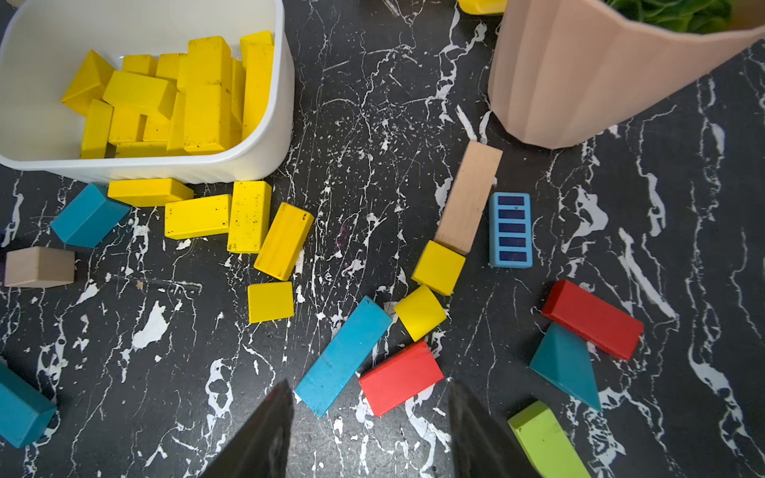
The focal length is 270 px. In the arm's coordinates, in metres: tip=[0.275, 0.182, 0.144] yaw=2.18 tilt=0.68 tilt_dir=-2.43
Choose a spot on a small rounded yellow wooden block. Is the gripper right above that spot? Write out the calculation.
Small rounded yellow wooden block: pixel (420, 312)
Spot straight below the gripper: (385, 343)
Offset right in the image ≈ 0.027 m
Offset up in the image ≈ 0.024 m
Image right, in the arm's axes = (cos(yaw), sin(yaw)) = (cos(2.18), sin(2.18)) = (-0.572, 0.820)
Image up, in the arm's axes = (-sin(yaw), cos(yaw)) = (-0.820, -0.572)
Move = offset right × image right + offset up × image up = 0.027 × (-0.572, 0.820) + 0.024 × (-0.820, -0.572) = (-0.035, 0.008) m
Goal = tip + move = (0.275, 0.182) + (-0.035, 0.008) = (0.240, 0.190) m
Distance to move = √((-0.035)² + 0.008²) = 0.036 m
Lined up (within 0.02 m)? 0.036 ≥ 0.02, so no
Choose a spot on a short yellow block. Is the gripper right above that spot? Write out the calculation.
Short yellow block: pixel (288, 233)
Spot straight below the gripper: (385, 343)
Offset right in the image ≈ -0.083 m
Offset up in the image ≈ 0.085 m
Image right, in the arm's axes = (cos(yaw), sin(yaw)) = (cos(2.18), sin(2.18)) = (-0.572, 0.820)
Image up, in the arm's axes = (-sin(yaw), cos(yaw)) = (-0.820, -0.572)
Move = offset right × image right + offset up × image up = -0.083 × (-0.572, 0.820) + 0.085 × (-0.820, -0.572) = (-0.022, -0.117) m
Goal = tip + move = (0.275, 0.182) + (-0.022, -0.117) = (0.253, 0.065) m
Distance to move = √((-0.022)² + (-0.117)²) = 0.119 m
Lined up (within 0.02 m)? 0.119 ≥ 0.02, so no
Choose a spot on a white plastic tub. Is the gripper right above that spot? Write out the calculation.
White plastic tub: pixel (54, 30)
Spot straight below the gripper: (385, 343)
Offset right in the image ≈ -0.293 m
Offset up in the image ≈ 0.252 m
Image right, in the arm's axes = (cos(yaw), sin(yaw)) = (cos(2.18), sin(2.18)) = (-0.572, 0.820)
Image up, in the arm's axes = (-sin(yaw), cos(yaw)) = (-0.820, -0.572)
Move = offset right × image right + offset up × image up = -0.293 × (-0.572, 0.820) + 0.252 × (-0.820, -0.572) = (-0.039, -0.384) m
Goal = tip + move = (0.275, 0.182) + (-0.039, -0.384) = (0.236, -0.202) m
Distance to move = √((-0.039)² + (-0.384)²) = 0.386 m
Lined up (within 0.02 m)? 0.386 ≥ 0.02, so no
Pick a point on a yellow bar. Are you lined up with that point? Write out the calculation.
Yellow bar: pixel (251, 203)
Spot straight below the gripper: (385, 343)
Offset right in the image ≈ -0.118 m
Offset up in the image ≈ 0.110 m
Image right, in the arm's axes = (cos(yaw), sin(yaw)) = (cos(2.18), sin(2.18)) = (-0.572, 0.820)
Image up, in the arm's axes = (-sin(yaw), cos(yaw)) = (-0.820, -0.572)
Move = offset right × image right + offset up × image up = -0.118 × (-0.572, 0.820) + 0.110 × (-0.820, -0.572) = (-0.023, -0.160) m
Goal = tip + move = (0.275, 0.182) + (-0.023, -0.160) = (0.252, 0.022) m
Distance to move = √((-0.023)² + (-0.160)²) = 0.162 m
Lined up (within 0.02 m)? 0.162 ≥ 0.02, so no
